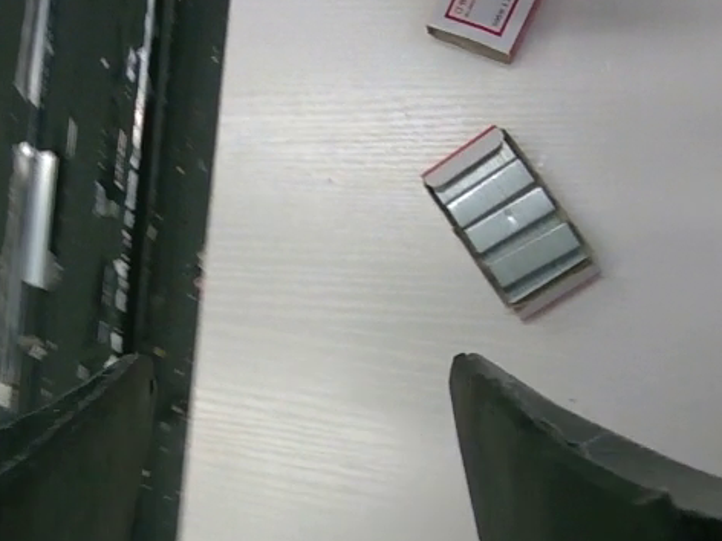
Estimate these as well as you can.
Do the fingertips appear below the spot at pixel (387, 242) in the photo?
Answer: yes
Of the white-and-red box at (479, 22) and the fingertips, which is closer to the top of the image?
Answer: the white-and-red box at (479, 22)
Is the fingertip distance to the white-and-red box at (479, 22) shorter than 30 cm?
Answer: yes
